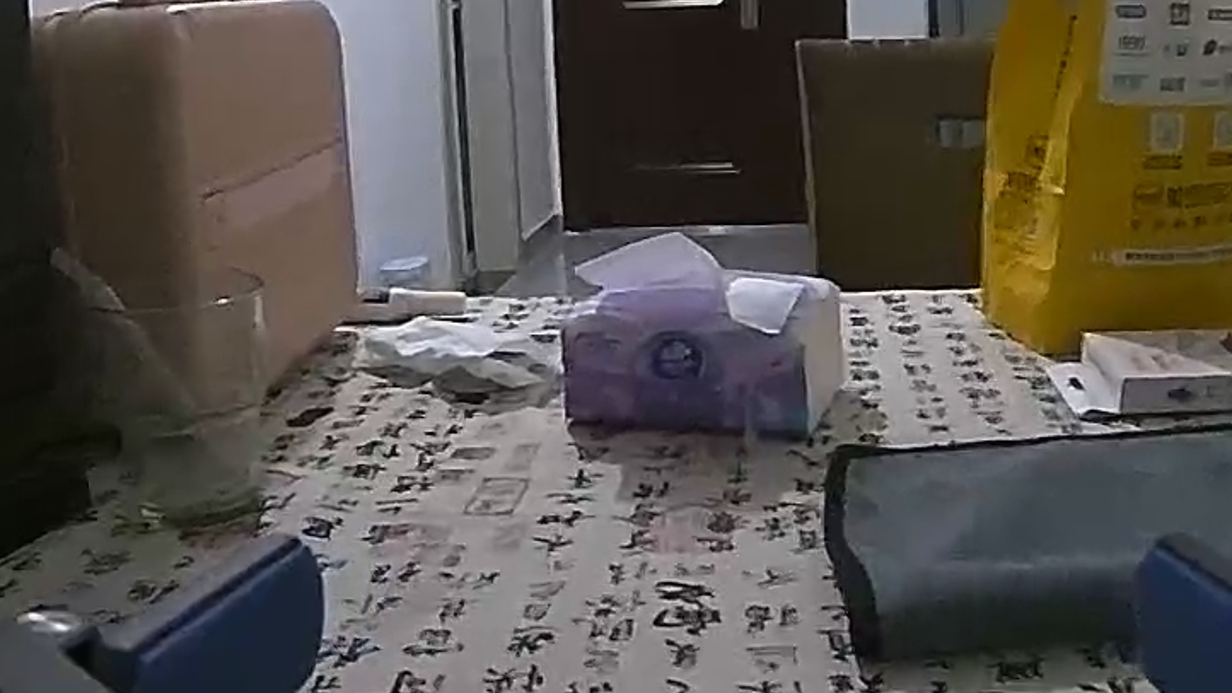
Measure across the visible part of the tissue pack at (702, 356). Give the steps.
Physical size ≈ 9.0 cm
Edge pixels: (698, 429), (708, 257)
Apparent size = √((708 - 698)² + (429 - 257)²) = 172 px
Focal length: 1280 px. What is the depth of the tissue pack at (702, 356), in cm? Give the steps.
Distance = focal length · physical size / apparent size = 1280 · 9.0 / 172 = 67.0 cm
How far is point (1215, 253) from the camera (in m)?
0.771
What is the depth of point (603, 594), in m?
0.484
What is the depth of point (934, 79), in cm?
149.5
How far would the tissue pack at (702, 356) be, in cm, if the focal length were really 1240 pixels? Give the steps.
Distance = focal length · physical size / apparent size = 1240 · 9.0 / 172 = 64.9 cm
